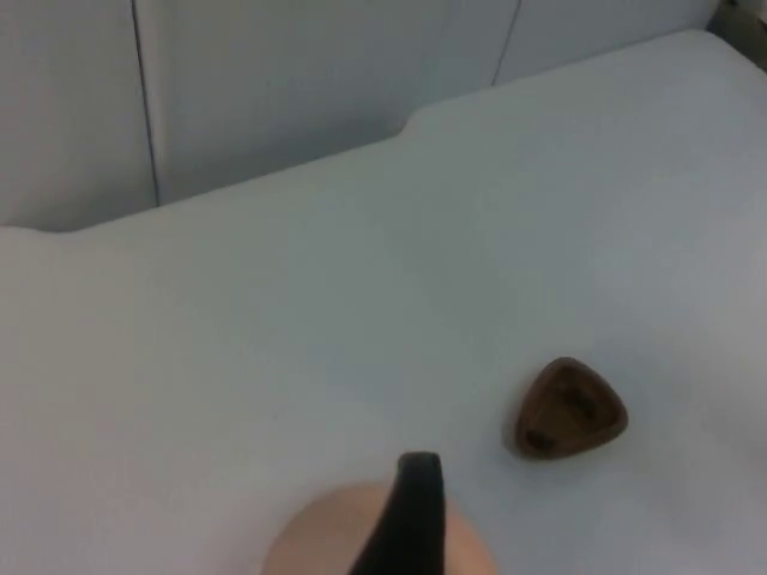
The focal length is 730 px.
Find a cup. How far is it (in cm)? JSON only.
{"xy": [569, 407], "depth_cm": 58.8}
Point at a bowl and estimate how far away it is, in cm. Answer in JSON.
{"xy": [325, 540], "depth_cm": 47.1}
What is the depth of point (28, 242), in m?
0.615
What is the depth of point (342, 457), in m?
0.540
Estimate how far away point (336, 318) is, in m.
0.617
